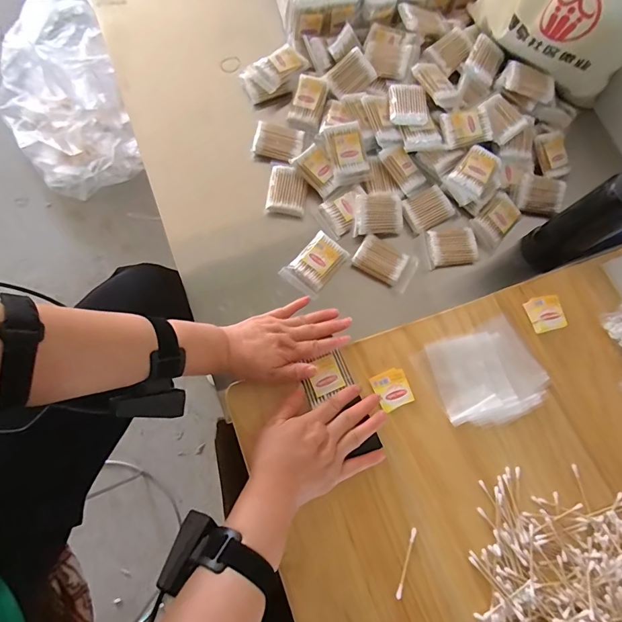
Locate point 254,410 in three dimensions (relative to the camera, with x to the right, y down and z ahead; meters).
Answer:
(-0.066, 0.118, 0.473)

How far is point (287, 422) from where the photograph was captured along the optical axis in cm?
44.9

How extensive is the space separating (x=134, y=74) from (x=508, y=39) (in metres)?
0.609

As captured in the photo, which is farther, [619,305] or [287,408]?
[619,305]

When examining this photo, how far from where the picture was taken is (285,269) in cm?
58.0

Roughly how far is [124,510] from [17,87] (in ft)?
3.540

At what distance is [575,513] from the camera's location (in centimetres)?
47.3

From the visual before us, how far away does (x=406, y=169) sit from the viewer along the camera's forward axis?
632mm

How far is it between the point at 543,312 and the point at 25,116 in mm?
1272

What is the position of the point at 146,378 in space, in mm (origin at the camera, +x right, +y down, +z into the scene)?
(-162, 66, 393)

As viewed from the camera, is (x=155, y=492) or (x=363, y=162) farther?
(x=155, y=492)

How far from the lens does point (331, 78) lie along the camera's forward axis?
2.152 feet

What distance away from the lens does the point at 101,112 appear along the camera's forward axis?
105.3 cm

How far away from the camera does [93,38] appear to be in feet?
2.946

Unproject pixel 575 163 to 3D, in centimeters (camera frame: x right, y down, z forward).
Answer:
(54.3, -30.2, 81.8)

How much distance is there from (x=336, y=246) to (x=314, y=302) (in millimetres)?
89

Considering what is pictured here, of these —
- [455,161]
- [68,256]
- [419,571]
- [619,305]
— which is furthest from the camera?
[68,256]

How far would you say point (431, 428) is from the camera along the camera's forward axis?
0.494 m

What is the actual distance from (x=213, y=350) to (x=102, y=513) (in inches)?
27.61

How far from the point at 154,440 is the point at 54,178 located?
2.333 ft

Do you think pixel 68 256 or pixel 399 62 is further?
pixel 68 256

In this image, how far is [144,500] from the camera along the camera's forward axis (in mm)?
901

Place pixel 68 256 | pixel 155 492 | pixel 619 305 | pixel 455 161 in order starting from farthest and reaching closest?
pixel 68 256, pixel 155 492, pixel 455 161, pixel 619 305
